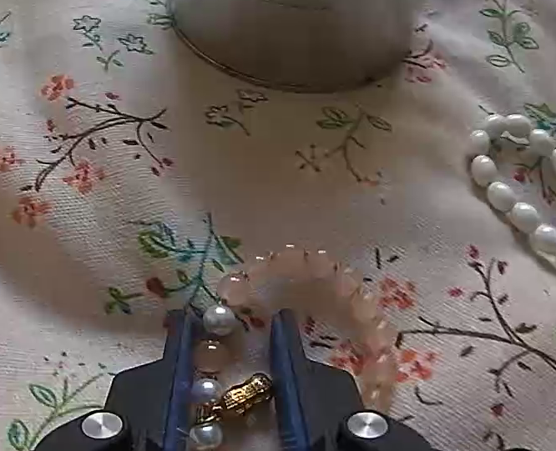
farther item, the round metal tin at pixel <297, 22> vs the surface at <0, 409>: round metal tin at pixel <297, 22>
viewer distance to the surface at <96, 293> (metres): 0.121
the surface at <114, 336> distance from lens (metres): 0.118
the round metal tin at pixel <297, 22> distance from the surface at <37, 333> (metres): 0.114
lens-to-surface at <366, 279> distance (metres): 0.129
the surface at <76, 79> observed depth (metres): 0.148
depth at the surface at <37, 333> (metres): 0.118
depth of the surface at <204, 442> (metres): 0.106
